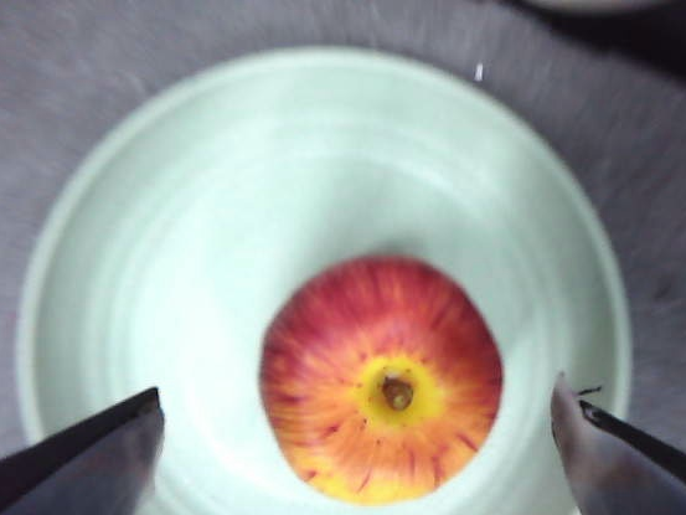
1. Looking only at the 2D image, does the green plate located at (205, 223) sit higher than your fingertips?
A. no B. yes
B. yes
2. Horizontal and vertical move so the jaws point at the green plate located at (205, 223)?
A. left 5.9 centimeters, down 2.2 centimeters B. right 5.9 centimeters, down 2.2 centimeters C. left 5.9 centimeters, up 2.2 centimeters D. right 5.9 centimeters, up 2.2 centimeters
C. left 5.9 centimeters, up 2.2 centimeters
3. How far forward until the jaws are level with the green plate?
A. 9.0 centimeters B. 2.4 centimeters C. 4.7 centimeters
A. 9.0 centimeters
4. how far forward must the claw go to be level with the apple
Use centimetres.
1.2 centimeters
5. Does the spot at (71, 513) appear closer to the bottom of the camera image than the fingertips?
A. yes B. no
A. yes
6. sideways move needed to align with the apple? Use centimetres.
right 0.5 centimeters
